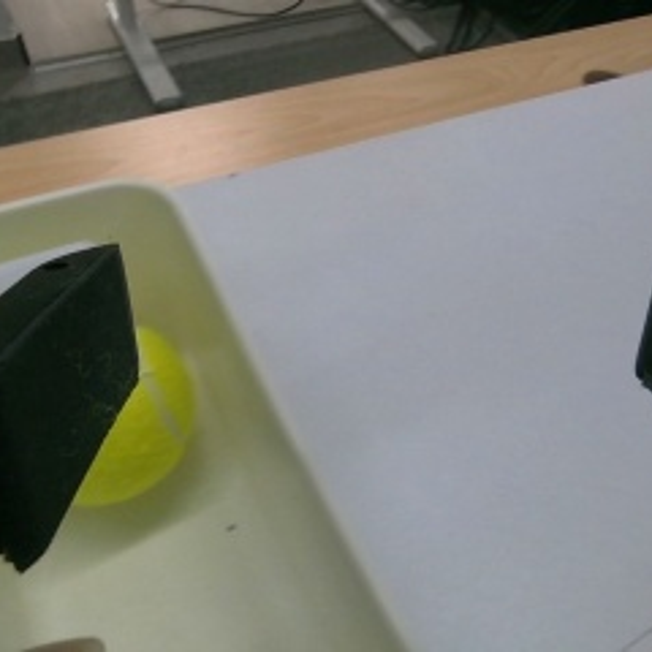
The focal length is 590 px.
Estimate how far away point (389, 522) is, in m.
0.236
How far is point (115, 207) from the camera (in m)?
0.206
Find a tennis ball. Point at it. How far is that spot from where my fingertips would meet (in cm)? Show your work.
Where the fingertips would meet: pixel (376, 300), depth ≈ 10.8 cm
Tennis ball: pixel (145, 444), depth ≈ 18.9 cm
Forward = object depth - fingertip depth = 18.9 - 10.8 = 8.1 cm
Right of the fingertips ≈ -7.1 cm
Down from the fingertips ≈ 4.3 cm
Total distance = √(forward² + right² + down²) = √(8.1² + (-7.1)² + 4.3²) = 11.6 cm
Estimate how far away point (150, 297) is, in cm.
23.7
